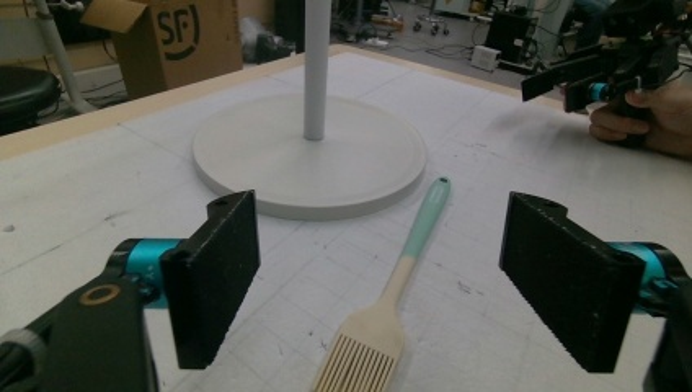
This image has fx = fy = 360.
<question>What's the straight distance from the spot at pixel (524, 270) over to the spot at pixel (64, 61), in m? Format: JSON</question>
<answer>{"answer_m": 2.017}</answer>
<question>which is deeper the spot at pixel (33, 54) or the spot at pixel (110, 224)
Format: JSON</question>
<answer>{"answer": "spot at pixel (33, 54)"}</answer>
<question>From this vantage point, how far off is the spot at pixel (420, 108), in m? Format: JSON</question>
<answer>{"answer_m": 0.436}</answer>
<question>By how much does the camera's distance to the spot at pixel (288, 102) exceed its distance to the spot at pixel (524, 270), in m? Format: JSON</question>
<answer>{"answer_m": 0.290}</answer>
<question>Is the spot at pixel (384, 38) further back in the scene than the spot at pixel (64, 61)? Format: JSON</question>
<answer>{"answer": true}</answer>
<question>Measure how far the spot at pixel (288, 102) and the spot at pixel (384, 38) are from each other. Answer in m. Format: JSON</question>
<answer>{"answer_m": 3.422}</answer>
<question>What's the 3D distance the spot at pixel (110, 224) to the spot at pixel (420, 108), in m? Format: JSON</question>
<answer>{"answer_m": 0.344}</answer>
